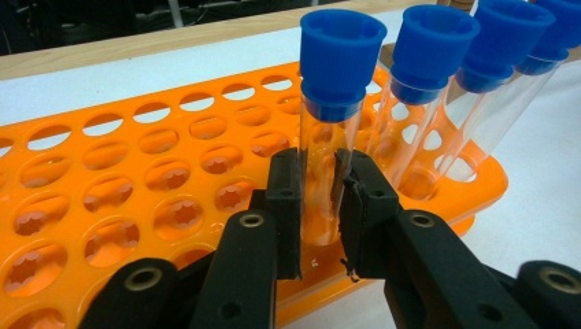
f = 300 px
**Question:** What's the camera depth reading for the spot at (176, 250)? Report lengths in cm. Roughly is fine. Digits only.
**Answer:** 10

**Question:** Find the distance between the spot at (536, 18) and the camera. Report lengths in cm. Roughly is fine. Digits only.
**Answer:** 7

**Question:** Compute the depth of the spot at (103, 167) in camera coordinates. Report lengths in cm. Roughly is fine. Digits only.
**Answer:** 13

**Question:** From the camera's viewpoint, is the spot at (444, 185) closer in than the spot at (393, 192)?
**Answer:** Nope.

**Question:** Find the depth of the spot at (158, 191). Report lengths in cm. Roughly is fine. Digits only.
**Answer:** 12

